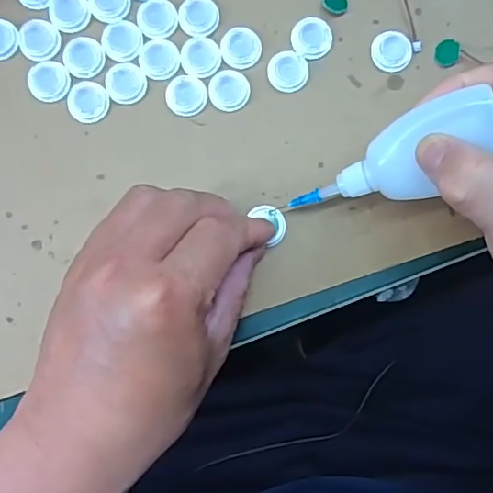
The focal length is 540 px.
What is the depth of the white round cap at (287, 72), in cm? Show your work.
Edge pixels: (287, 50), (287, 94)
Physical size: about 2.4 cm
Apparent size = 94 - 50 = 44 px
Depth = focal length * physical size / apparent size = 540 * 2.4 / 44 = 29.5 cm
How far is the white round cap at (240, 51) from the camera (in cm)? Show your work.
Edge pixels: (240, 26), (240, 70)
Physical size: about 2.5 cm
Apparent size = 70 - 26 = 44 px
Depth = focal length * physical size / apparent size = 540 * 2.5 / 44 = 30.7 cm
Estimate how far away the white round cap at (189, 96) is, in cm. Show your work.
Edge pixels: (186, 74), (186, 117)
Physical size: about 2.4 cm
Apparent size = 117 - 74 = 43 px
Depth = focal length * physical size / apparent size = 540 * 2.4 / 43 = 30.1 cm
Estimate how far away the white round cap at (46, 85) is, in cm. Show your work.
Edge pixels: (27, 82), (71, 82)
Physical size: about 2.4 cm
Apparent size = 71 - 27 = 44 px
Depth = focal length * physical size / apparent size = 540 * 2.4 / 44 = 29.5 cm
